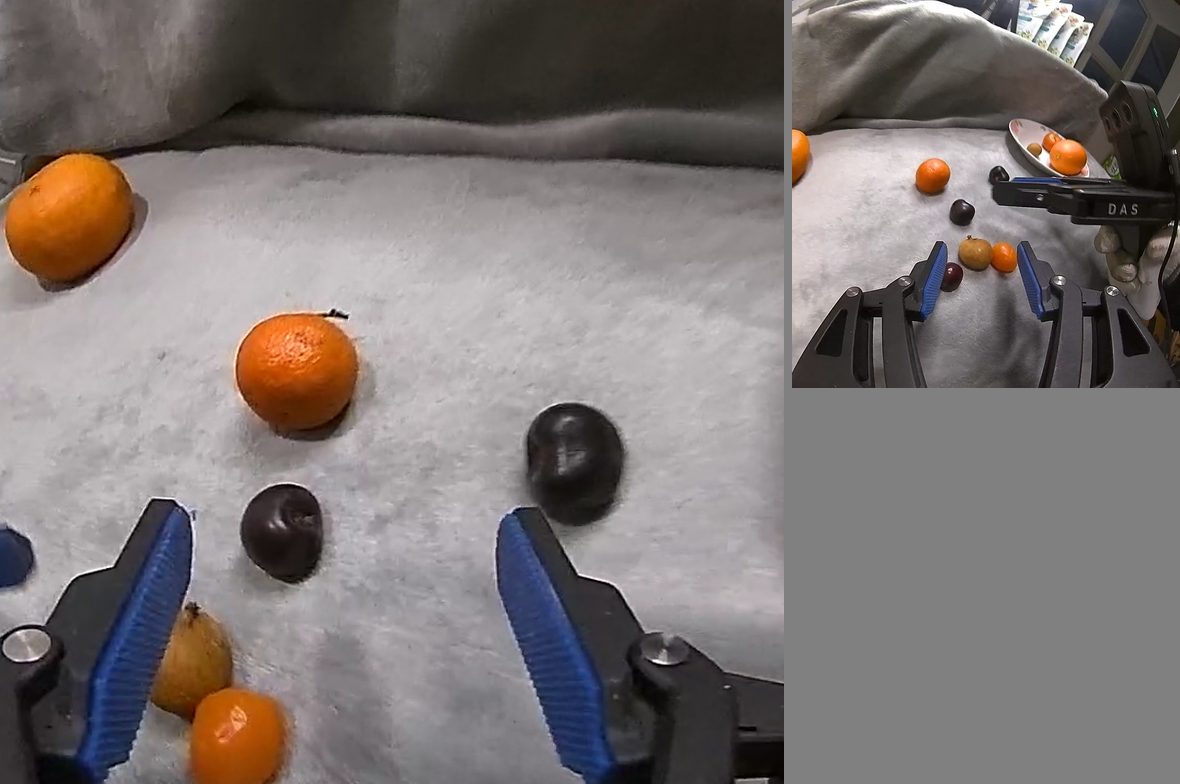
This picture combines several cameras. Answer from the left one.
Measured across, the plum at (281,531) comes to 23 mm.
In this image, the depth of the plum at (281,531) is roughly 169 mm.
